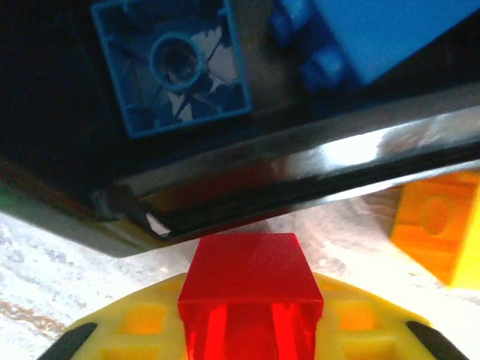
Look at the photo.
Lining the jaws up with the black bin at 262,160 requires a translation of 0.1 inches right and 2.0 inches up.
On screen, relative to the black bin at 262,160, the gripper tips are lower.
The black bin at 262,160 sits 2.2 inches from the camera.
